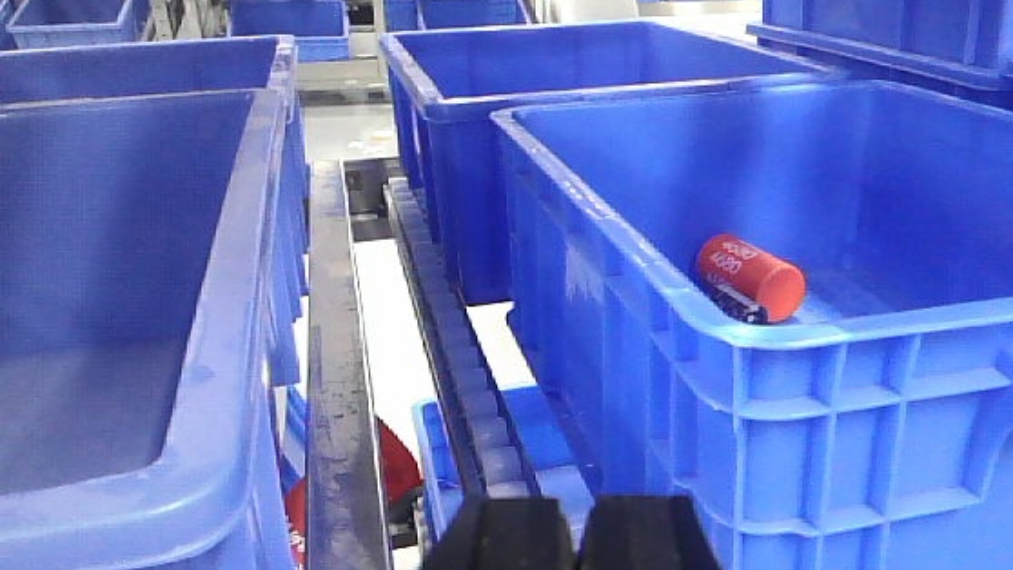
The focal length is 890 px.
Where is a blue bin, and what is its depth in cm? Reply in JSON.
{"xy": [897, 458], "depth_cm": 31.0}
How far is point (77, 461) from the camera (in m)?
0.51
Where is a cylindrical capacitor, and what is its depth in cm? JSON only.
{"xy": [732, 262], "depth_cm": 67.9}
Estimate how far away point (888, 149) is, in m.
0.70
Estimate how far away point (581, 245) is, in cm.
44.9
